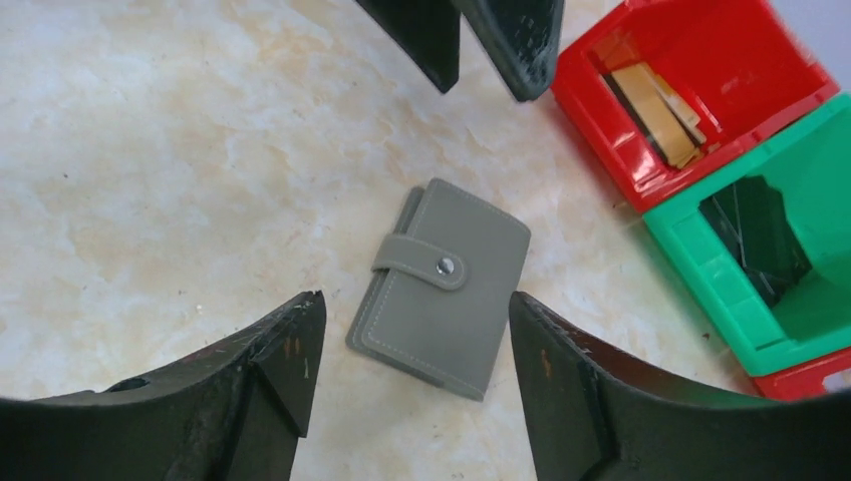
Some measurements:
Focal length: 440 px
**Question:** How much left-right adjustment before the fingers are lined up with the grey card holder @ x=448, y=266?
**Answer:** Right: 1.6 cm

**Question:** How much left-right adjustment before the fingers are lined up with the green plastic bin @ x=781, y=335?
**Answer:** Right: 21.8 cm

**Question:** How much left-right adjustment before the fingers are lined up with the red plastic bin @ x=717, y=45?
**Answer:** Right: 24.0 cm

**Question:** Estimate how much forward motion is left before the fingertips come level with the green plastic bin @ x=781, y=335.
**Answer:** ~4.3 cm

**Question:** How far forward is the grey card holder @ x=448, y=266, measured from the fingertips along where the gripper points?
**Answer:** ~5.8 cm

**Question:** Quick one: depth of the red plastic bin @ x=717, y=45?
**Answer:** ~34.7 cm

